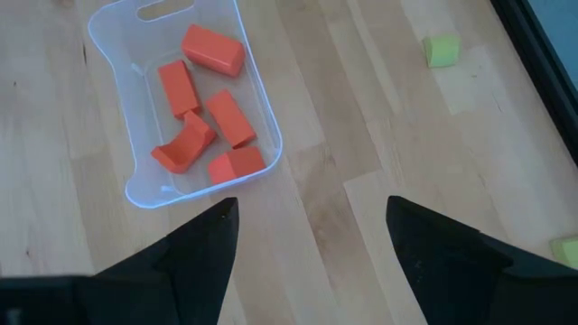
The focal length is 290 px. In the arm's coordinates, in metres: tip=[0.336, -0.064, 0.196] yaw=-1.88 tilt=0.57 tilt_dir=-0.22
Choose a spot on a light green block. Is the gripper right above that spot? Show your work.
Light green block: at (442, 44)
Spot straight below the gripper: (309, 220)
Gap right in the image ≈ 0.152 m
Gap up in the image ≈ 0.192 m
Image right, in the arm's axes = (cos(yaw), sin(yaw)) = (cos(-1.88), sin(-1.88)) = (-0.304, -0.953)
Image up, in the arm's axes = (-sin(yaw), cos(yaw)) = (0.953, -0.304)
Move = gap right × image right + gap up × image up = 0.152 × (-0.304, -0.953) + 0.192 × (0.953, -0.304) = (0.137, -0.203) m
Target = tip + move = (0.336, -0.064) + (0.137, -0.203) = (0.473, -0.267) m
Length of the move = √(0.137² + (-0.203)²) = 0.245 m
Lined up (within 0.02 m)? 0.245 ≥ 0.02, so no
